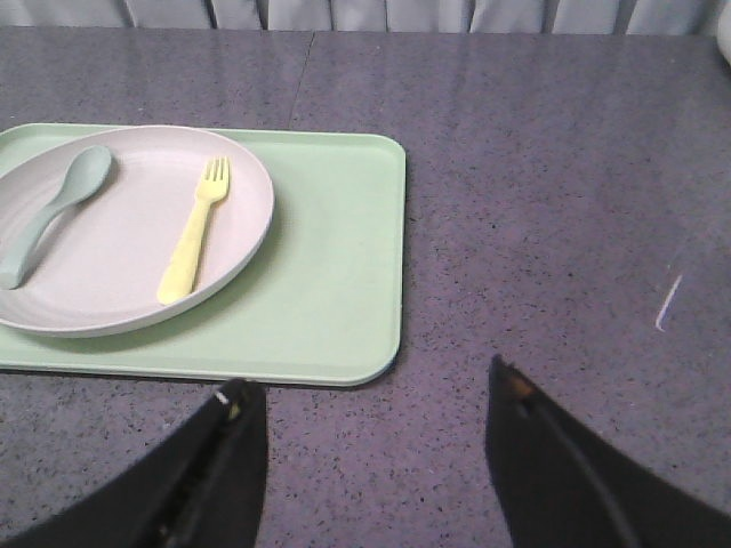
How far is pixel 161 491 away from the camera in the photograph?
0.073m

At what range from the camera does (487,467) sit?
304 mm

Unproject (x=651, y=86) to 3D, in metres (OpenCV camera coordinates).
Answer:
(0.297, -0.179, 0.583)

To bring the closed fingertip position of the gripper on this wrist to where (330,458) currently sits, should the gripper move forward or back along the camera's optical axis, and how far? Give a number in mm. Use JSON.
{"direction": "forward", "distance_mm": 192}

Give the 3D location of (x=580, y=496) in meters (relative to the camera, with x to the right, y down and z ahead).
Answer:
(0.027, 0.029, 0.071)

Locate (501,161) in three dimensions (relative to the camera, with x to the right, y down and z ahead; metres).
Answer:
(0.123, -0.087, 0.496)

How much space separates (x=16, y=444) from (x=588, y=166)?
465 mm

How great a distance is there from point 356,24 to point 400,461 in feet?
1.809

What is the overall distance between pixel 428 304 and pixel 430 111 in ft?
0.816

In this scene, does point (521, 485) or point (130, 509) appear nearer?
point (130, 509)

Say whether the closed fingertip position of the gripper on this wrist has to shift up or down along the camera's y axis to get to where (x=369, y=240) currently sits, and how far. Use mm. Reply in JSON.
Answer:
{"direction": "up", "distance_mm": 47}

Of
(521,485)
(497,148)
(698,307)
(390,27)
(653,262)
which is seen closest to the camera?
(521,485)

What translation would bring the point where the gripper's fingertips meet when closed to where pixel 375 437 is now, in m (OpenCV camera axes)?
(0.004, 0.067, 0.200)

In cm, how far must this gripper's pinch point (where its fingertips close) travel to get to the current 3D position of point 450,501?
20.2

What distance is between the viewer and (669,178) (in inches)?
18.73

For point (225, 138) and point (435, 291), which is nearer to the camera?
point (435, 291)

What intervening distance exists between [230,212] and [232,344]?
0.129 meters

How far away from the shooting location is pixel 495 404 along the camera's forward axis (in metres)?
0.106

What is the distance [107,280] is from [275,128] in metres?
0.221

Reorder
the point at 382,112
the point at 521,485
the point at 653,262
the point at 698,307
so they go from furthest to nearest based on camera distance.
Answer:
the point at 382,112 > the point at 653,262 > the point at 698,307 > the point at 521,485

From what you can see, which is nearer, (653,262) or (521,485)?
(521,485)

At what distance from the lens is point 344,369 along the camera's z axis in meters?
0.345

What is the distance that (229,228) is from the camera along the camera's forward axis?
0.435 meters

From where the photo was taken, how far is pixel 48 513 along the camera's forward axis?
29.0 cm

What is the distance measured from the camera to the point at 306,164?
49.3 cm

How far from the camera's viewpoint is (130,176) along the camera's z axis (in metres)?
0.480

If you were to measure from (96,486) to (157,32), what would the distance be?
0.564 metres
